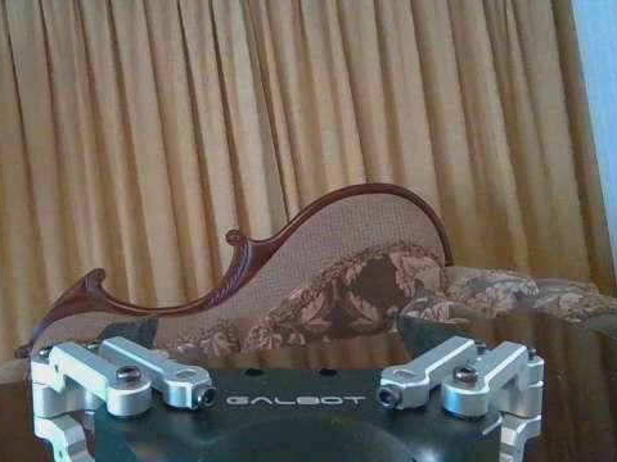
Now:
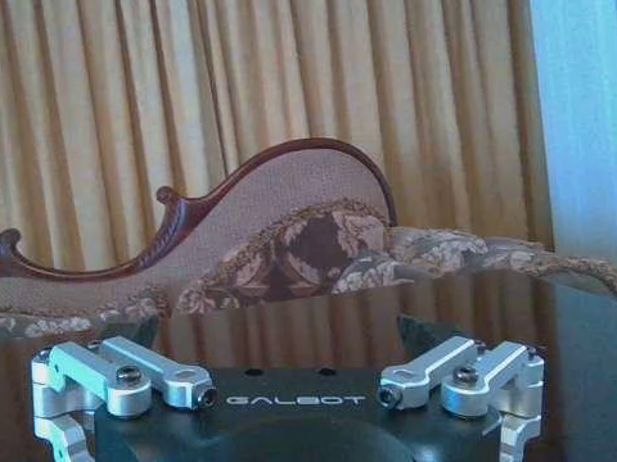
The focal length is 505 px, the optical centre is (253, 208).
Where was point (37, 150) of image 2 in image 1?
[117, 197]
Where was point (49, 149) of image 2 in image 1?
[127, 195]
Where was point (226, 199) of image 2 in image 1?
[290, 241]
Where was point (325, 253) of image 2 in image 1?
[384, 292]
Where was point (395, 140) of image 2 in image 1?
[449, 181]
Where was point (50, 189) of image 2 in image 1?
[128, 231]
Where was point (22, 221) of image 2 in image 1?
[103, 261]
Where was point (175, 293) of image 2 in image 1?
[245, 328]
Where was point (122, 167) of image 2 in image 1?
[192, 211]
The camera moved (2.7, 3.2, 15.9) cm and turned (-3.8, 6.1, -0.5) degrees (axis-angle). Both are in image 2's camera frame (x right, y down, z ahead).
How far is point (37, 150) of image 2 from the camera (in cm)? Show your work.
Same point in image 1: (117, 197)
Lens distortion: small
Corrected for the turn = (117, 197) rotated by (3.8, -6.1, 0.5) degrees = (57, 161)
Parallax in x = 57 - 37 = 20 px
Pixels from centre = 57 - 253 = -196 px
Depth = (focal length × move right - pixels from centre × move ahead) / parallax = (505 × 2.7 - (-196) × 15.9) / 20 = (1363.5 - (-3116.4)) / 20 = 4479.9 / 20 = 224.0 cm
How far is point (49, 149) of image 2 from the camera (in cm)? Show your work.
Same point in image 1: (127, 195)
Lens distortion: small
Corrected for the turn = (127, 195) rotated by (3.8, -6.1, 0.5) degrees = (68, 159)
Parallax in x = 68 - 49 = 19 px
Pixels from centre = 68 - 253 = -185 px
Depth = (focal length × move right - pixels from centre × move ahead) / parallax = (505 × 2.7 - (-185) × 15.9) / 19 = (1363.5 - (-2941.5)) / 19 = 4305 / 19 = 226.6 cm
